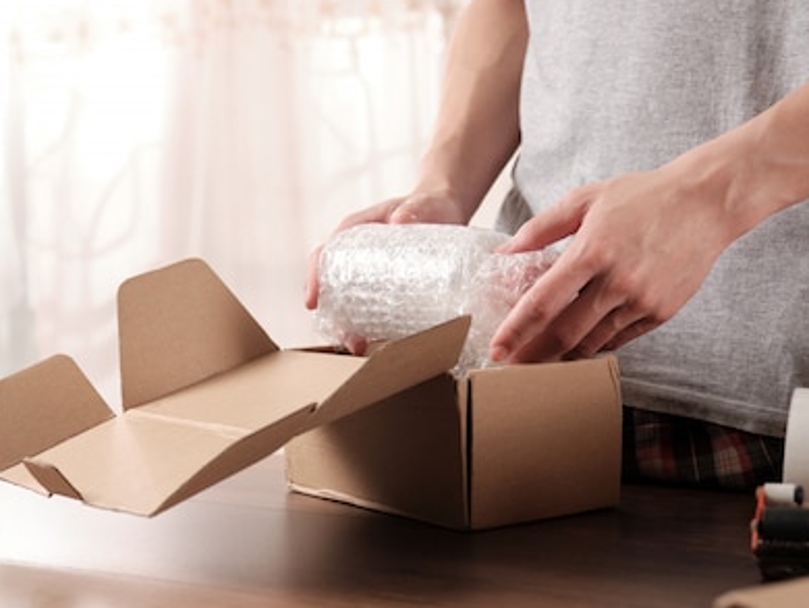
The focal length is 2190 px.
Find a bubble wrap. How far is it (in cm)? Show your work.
Position in the image: (422, 283)
Edge pixels: (320, 287), (552, 262)
Size in the image = √((552 − 320)² + (287 − 262)²) = 233 px
Physical size ≈ 14.6 cm
Depth = focal length × physical size / size in the image = 2190 × 14.6 / 233 = 137.2 cm
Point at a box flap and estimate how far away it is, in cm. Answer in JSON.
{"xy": [185, 397], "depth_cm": 137.4}
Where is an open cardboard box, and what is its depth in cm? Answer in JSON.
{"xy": [291, 397], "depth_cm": 132.1}
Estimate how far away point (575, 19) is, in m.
1.68
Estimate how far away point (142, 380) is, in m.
1.38
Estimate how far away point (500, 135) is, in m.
1.81
